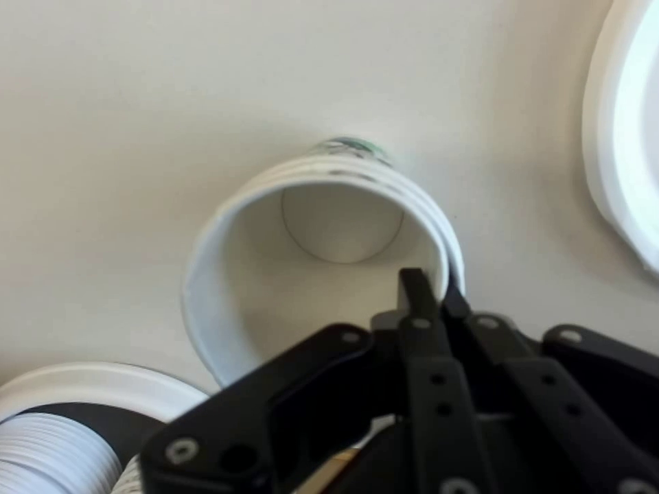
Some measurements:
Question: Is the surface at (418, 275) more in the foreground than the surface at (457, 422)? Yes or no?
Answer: no

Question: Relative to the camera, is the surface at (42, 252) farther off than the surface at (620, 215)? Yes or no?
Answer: yes

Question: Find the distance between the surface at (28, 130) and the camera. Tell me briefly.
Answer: It's roughly 27.8 cm from the lens.

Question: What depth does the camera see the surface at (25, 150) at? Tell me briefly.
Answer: About 28.2 cm from the camera.

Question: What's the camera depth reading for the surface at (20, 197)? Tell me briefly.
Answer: Around 29.3 cm.

